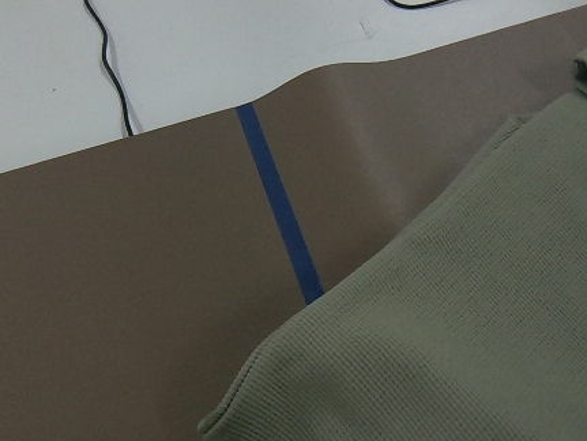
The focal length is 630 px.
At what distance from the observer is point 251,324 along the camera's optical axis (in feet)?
1.00

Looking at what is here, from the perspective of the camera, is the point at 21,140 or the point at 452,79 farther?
the point at 21,140

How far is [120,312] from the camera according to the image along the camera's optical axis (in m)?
0.32

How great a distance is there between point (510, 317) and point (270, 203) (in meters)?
0.14

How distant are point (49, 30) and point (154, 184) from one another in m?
0.31

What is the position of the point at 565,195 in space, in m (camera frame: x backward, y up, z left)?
(-0.326, 0.013, -0.143)

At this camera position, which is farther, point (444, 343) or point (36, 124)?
point (36, 124)

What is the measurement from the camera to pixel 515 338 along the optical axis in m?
0.29

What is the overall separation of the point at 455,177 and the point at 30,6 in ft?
1.50

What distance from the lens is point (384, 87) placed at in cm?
37.6

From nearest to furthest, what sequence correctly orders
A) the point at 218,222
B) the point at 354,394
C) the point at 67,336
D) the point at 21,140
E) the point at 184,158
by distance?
the point at 354,394, the point at 67,336, the point at 218,222, the point at 184,158, the point at 21,140

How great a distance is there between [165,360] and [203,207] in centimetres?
8.6

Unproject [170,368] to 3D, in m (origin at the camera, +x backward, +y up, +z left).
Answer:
(-0.298, -0.070, 0.058)

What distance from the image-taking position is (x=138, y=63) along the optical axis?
0.56 meters

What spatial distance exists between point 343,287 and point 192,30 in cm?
35.5

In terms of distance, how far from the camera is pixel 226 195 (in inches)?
13.65

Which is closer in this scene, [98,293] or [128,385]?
[128,385]

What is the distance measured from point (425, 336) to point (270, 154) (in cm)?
13.5

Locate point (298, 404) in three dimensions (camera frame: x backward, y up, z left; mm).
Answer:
(-277, -82, -2)

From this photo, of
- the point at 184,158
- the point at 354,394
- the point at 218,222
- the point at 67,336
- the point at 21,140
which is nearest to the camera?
the point at 354,394

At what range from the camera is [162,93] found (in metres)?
0.54

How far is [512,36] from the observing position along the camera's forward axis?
1.280ft

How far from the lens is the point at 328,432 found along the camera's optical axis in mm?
274
